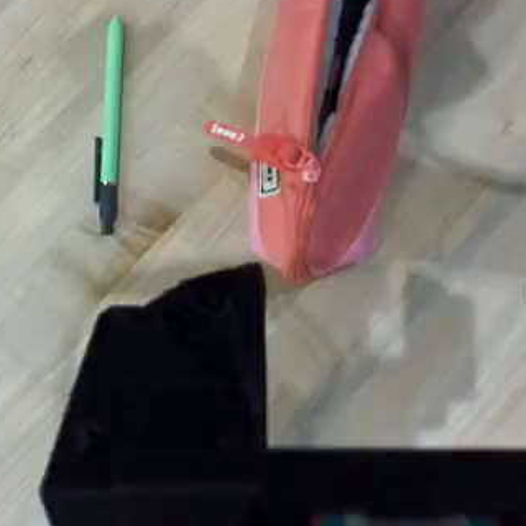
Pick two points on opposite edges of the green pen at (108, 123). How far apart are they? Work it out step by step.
Real span: about 14.5 cm
Endpoints: (104, 234), (113, 17)
Span in pixels = sqrt((113 - 104)^2 + (234 - 17)^2) = 217 px
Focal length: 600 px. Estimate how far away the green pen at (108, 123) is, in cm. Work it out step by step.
Depth = focal length * real span / span in pixels = 600 * 14.5 / 217 = 40.1 cm
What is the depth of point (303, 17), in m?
0.340
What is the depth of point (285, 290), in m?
0.386
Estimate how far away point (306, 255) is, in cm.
33.1
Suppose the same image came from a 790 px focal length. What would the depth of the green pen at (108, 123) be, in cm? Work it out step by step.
Depth = focal length * real span / span in pixels = 790 * 14.5 / 217 = 52.8 cm
